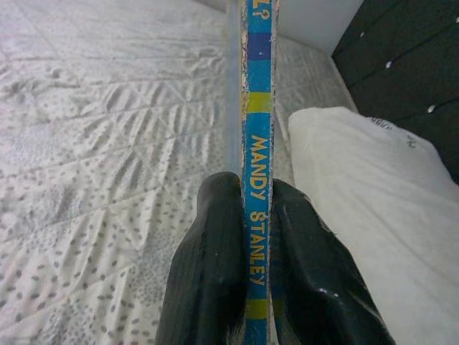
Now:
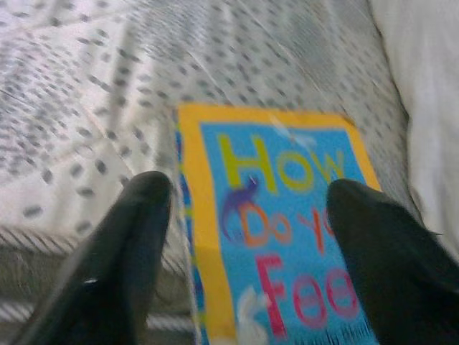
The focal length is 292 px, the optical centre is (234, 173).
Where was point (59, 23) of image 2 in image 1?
[87, 286]
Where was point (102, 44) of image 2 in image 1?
[111, 297]
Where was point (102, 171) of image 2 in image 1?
out of view
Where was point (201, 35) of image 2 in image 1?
hidden
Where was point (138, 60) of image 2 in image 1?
[133, 306]
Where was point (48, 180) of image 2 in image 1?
out of view
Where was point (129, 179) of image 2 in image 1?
out of view
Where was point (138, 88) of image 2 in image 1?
[131, 330]
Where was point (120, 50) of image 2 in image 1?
[122, 300]
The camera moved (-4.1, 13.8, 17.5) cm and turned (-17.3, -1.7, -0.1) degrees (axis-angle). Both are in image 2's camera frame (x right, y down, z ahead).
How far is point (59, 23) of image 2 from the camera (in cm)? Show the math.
Match in image 1: (87, 286)
Lens distortion: small
Corrected for the turn = (87, 286) rotated by (17.3, 1.7, 0.1) degrees = (107, 192)
Parallax in y = 192 - 23 = 169 px
Pixels from centre = 192 - 173 = 19 px
Depth = (focal length * move down - pixels from centre * move ahead) / parallax = (292 * 13.8 - 19 * 17.5) / 169 = (4029.6 - 332.5) / 169 = 3697.1 / 169 = 21.9 cm
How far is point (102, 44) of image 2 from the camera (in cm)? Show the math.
Match in image 1: (111, 297)
Lens distortion: small
Corrected for the turn = (111, 297) rotated by (17.3, 1.7, 0.1) degrees = (130, 201)
Parallax in y = 201 - 44 = 157 px
Pixels from centre = 201 - 173 = 28 px
Depth = (focal length * move down - pixels from centre * move ahead) / parallax = (292 * 13.8 - 28 * 17.5) / 157 = (4029.6 - 490) / 157 = 3539.6 / 157 = 22.5 cm
